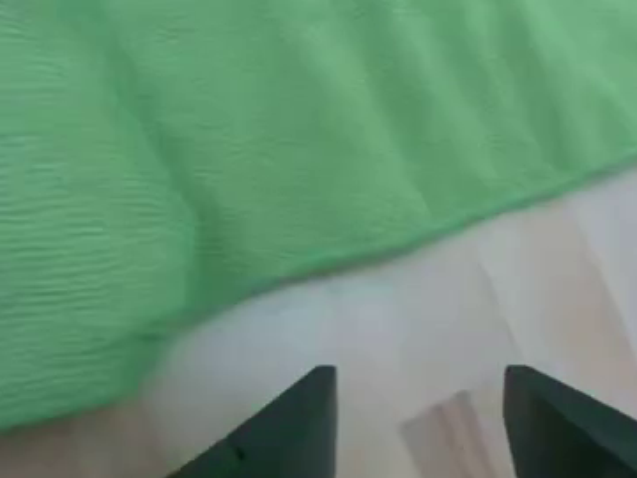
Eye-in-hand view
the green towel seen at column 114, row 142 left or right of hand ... left
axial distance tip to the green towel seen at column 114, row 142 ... 4.0 centimetres
